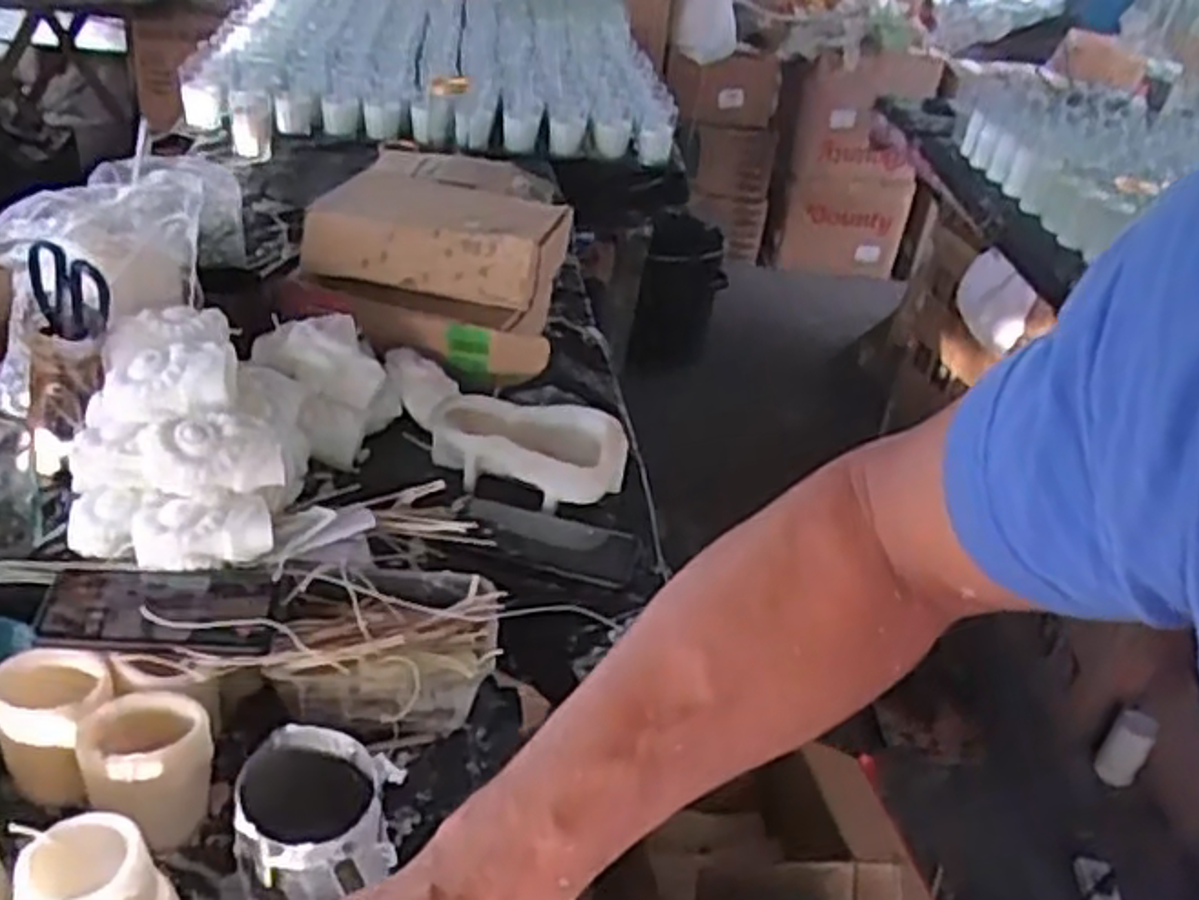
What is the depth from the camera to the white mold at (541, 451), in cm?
101.4
